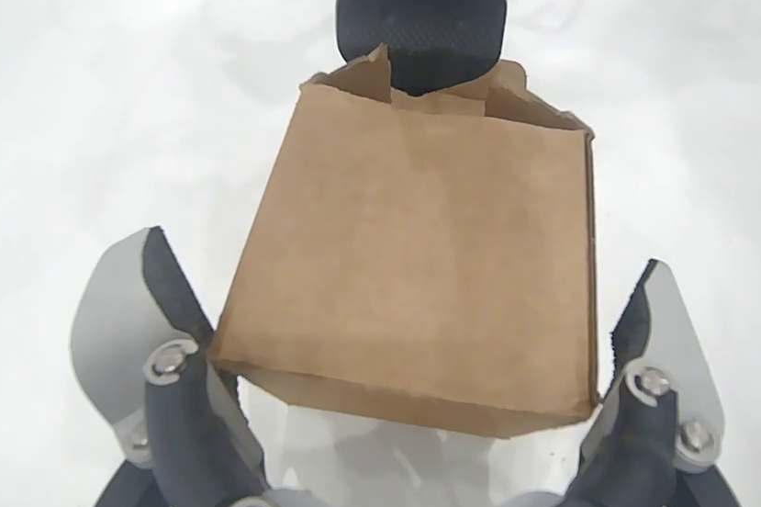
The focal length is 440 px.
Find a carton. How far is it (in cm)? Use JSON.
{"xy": [426, 264], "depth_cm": 10.1}
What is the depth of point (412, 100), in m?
0.165
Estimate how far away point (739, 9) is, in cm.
28.9
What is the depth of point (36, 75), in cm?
22.9
